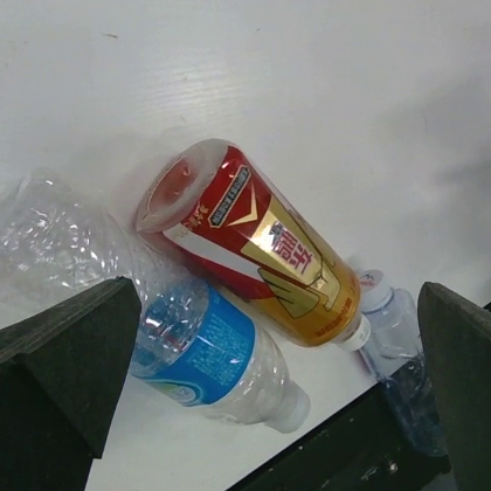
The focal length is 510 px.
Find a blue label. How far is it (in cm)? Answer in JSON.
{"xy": [200, 377], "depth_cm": 26.4}
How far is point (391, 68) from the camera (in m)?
0.453
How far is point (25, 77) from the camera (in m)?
0.261
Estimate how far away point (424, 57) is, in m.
0.486
